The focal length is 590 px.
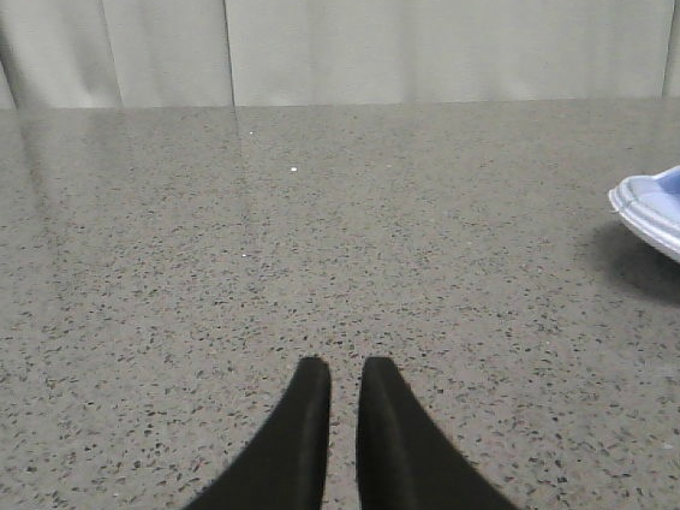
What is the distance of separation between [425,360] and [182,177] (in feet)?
0.881

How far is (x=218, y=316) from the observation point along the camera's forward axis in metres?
0.277

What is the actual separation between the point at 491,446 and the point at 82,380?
0.159 meters

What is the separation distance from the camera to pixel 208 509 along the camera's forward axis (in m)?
0.067

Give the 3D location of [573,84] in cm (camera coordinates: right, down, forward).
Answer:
(23.6, -17.2, 59.3)

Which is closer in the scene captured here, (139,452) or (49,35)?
(139,452)

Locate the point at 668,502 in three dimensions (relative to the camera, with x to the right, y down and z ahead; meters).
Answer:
(0.099, 0.074, 0.182)

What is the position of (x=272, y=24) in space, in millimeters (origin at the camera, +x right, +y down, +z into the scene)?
(-66, -223, 569)

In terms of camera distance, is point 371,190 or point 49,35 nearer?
point 371,190

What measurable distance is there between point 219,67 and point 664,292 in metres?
0.466

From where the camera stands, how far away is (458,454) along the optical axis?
0.082 m

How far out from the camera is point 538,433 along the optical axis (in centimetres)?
20.8

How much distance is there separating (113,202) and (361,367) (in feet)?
0.790

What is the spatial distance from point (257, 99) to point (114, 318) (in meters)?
0.382

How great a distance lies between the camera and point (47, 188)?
16.93 inches

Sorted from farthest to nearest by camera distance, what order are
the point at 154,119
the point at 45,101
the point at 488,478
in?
the point at 45,101, the point at 154,119, the point at 488,478

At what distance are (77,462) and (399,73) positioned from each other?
49.0cm

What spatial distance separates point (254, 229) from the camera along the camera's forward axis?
35.8cm

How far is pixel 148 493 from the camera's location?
192 millimetres

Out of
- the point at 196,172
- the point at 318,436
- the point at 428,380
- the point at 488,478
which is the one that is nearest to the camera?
the point at 318,436

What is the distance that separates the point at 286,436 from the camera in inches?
3.30

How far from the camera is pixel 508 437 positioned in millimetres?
207

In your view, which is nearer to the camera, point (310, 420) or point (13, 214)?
point (310, 420)
